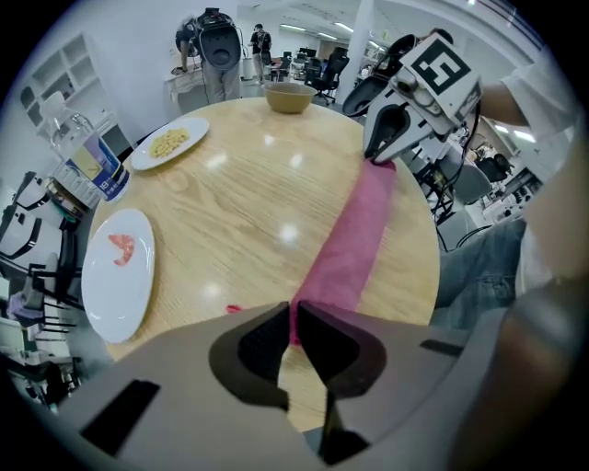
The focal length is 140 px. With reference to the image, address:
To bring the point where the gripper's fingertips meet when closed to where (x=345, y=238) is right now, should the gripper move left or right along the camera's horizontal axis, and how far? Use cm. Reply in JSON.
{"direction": "right", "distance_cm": 4.8}

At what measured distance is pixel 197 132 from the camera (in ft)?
0.58

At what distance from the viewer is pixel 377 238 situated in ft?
0.49

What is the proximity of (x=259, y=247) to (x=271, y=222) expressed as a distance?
2.9 centimetres

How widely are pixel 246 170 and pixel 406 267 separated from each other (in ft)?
0.77

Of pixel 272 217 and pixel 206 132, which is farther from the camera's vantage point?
pixel 206 132

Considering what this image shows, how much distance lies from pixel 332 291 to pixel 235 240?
0.11 m

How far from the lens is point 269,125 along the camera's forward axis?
212 millimetres

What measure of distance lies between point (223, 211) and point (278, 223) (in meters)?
0.06

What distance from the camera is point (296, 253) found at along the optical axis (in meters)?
0.13

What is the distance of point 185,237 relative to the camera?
0.391ft

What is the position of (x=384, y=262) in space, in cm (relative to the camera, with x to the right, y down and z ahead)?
(10.3, 3.2, 13.8)

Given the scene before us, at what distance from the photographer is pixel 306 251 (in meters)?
0.13

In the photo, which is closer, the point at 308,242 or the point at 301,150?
the point at 308,242

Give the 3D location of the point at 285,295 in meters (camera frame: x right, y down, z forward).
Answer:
(-0.006, 0.053, 0.113)

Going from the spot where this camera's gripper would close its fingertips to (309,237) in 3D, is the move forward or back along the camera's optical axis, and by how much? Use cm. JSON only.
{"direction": "forward", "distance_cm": 2.7}

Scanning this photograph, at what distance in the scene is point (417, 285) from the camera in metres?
0.13

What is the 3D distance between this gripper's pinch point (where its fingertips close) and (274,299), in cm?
2.4

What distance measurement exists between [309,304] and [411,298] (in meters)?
0.13

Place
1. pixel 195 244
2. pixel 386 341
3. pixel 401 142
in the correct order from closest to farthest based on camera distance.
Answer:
pixel 386 341, pixel 195 244, pixel 401 142

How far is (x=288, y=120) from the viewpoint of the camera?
22.9 centimetres

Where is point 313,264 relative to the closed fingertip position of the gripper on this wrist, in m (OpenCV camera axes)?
(0.011, -0.025, 0.017)

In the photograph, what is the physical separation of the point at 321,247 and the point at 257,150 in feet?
0.54

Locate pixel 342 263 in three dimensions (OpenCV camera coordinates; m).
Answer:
(0.051, 0.030, 0.135)

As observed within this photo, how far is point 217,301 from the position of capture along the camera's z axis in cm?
10.3

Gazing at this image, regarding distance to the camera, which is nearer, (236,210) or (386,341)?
(386,341)

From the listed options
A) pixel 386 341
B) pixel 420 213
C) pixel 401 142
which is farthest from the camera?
pixel 420 213
